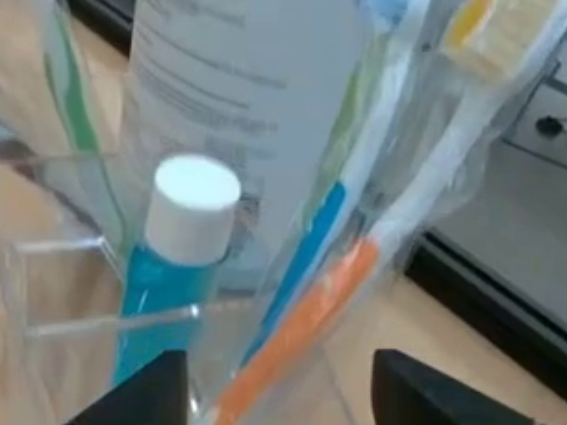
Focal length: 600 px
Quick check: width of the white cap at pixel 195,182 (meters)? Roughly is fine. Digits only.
0.02
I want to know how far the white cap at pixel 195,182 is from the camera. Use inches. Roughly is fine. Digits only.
6
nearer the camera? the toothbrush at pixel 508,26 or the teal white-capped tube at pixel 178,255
toothbrush
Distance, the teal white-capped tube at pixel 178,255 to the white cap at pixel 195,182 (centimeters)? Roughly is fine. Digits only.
2
